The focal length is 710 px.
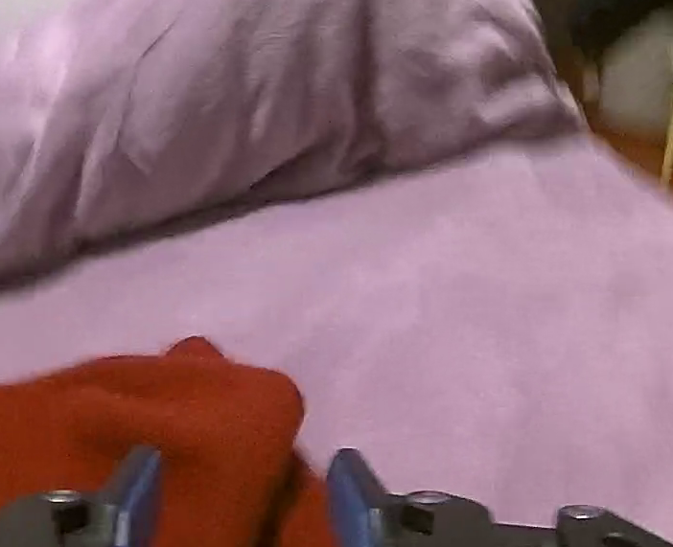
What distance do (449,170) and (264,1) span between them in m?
0.194

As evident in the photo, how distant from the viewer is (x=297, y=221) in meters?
0.519

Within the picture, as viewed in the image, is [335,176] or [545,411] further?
[335,176]

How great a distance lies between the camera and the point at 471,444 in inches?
11.34

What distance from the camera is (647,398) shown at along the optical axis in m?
0.291

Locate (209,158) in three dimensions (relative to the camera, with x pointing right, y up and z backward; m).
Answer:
(-0.095, 0.088, -0.533)

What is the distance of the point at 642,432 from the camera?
0.273 metres

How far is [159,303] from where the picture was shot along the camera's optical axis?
0.443 meters

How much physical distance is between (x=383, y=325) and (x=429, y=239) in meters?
0.101

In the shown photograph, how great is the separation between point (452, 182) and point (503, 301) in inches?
7.08

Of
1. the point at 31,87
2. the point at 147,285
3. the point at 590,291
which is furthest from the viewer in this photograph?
the point at 31,87

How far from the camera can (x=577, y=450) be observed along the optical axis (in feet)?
0.893

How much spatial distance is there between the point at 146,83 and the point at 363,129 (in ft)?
0.573

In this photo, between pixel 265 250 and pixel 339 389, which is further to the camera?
pixel 265 250

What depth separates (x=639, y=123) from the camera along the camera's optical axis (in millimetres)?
2008

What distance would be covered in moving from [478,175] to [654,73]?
1672 millimetres

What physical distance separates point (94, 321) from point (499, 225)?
270 millimetres

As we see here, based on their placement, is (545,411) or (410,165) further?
(410,165)

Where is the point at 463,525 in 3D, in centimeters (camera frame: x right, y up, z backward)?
(1.8, -3.3, -9.1)

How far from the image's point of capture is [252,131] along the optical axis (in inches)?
21.14

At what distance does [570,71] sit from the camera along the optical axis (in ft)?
7.551

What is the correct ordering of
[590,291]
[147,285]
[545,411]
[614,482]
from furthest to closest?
[147,285], [590,291], [545,411], [614,482]

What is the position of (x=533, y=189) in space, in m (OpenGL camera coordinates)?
(0.146, 0.062, -0.513)
